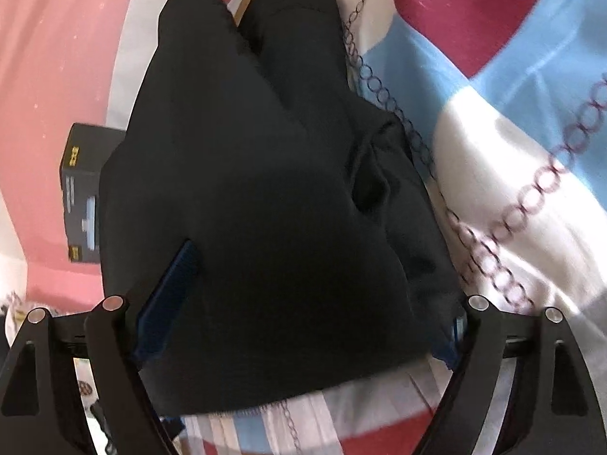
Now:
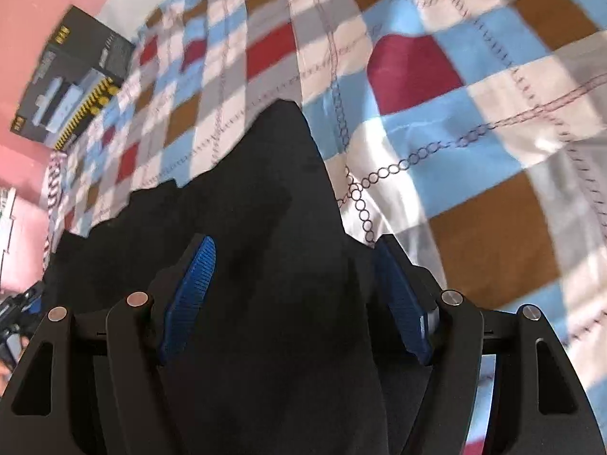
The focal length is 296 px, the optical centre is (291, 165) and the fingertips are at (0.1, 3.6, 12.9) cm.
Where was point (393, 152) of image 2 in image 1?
[529, 141]
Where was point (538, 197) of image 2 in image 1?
out of view
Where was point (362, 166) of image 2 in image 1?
[480, 198]
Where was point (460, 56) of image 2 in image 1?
out of view
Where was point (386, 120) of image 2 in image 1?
[485, 84]
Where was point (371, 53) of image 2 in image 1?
out of view
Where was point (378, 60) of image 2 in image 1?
out of view
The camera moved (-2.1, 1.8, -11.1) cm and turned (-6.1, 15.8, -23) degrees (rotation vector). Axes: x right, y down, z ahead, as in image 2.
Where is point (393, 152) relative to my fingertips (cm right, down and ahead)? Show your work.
In image 1: (529, 141)
Lens distortion: too large to triangulate
Depth ≈ 19.2 cm
Right of the camera ≈ 6.8 cm
Down from the camera ≈ -0.9 cm
From the fingertips = (right, down, depth) − fingertips = (6.8, -0.9, 19.2) − (0.1, 3.6, 12.9) = (6.7, -4.5, 6.3) cm
Between the fingers? no
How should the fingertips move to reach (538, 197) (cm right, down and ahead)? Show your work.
In image 1: out of view, so can't triangulate
Depth ≈ 12.7 cm
Right of the camera ≈ 14.4 cm
Down from the camera ≈ 1.9 cm
From the fingertips = (right, down, depth) − fingertips = (14.4, 1.9, 12.7) − (0.1, 3.6, 12.9) = (14.3, -1.7, -0.2) cm
Between the fingers? no
